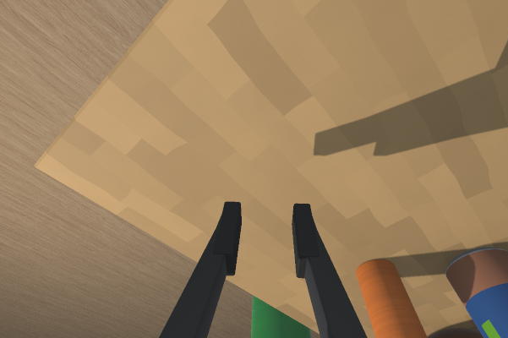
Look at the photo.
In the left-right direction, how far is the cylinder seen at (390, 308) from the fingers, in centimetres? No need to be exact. right by 9 centimetres
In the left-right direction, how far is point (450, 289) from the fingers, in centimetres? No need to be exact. right by 18 centimetres
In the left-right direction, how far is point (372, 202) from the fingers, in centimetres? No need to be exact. right by 8 centimetres
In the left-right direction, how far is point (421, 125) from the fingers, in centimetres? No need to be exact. right by 9 centimetres
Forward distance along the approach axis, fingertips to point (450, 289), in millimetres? 49 millimetres
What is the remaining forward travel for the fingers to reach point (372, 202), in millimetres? 43 millimetres
